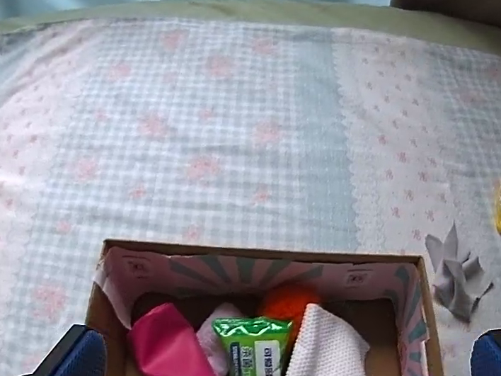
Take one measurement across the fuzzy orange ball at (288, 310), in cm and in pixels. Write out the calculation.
Real size ≈ 4.4 cm
Opposite edges: (265, 295), (301, 319)
Apparent size = √((301 − 265)² + (319 − 295)²) = 43 px
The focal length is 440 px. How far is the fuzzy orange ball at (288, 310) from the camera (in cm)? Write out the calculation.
Depth = focal length × real size / apparent size = 440 × 4.4 / 43 = 45.0 cm
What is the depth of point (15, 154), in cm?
57.9
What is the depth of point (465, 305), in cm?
47.9
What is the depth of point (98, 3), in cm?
103.1
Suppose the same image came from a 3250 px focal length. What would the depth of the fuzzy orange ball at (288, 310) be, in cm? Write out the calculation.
Depth = focal length × real size / apparent size = 3250 × 4.4 / 43 = 332.6 cm
